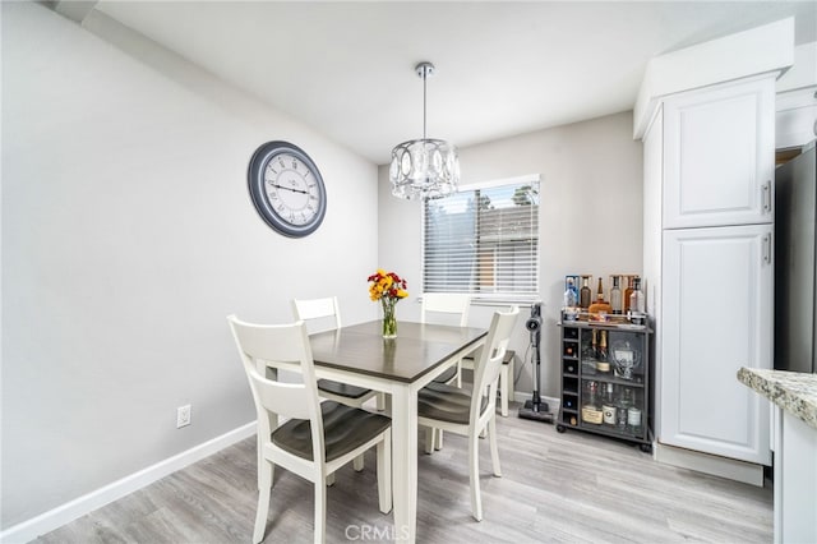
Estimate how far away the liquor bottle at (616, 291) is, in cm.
238.7
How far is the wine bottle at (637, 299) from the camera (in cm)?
222.9
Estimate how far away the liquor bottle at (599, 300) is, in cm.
232.0
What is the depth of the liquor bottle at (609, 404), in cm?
219.5
